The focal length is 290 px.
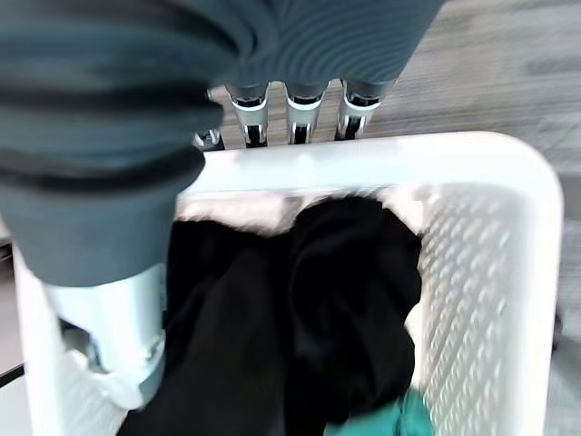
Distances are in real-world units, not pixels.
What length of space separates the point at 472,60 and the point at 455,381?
584 mm

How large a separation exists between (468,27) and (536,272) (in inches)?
23.78

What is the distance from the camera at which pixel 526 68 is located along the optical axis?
19.72 inches

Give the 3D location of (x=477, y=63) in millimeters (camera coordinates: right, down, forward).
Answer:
(366, -306, 520)

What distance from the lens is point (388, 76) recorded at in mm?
92

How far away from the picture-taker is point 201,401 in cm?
17.5

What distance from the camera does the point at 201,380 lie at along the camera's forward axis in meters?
0.180

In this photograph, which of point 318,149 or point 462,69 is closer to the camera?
point 318,149

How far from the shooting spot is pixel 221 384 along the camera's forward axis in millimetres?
179

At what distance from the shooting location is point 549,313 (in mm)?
116

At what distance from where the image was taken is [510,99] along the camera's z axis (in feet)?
1.696

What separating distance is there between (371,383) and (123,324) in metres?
0.167

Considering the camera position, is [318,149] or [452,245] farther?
[452,245]

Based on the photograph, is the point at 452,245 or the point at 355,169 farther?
the point at 452,245

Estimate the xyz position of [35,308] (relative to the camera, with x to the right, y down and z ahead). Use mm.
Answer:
(-115, 37, 137)

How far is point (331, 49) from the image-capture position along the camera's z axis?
6.8 centimetres

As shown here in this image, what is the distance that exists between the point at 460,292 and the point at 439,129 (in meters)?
0.508

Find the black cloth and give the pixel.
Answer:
(300, 309)
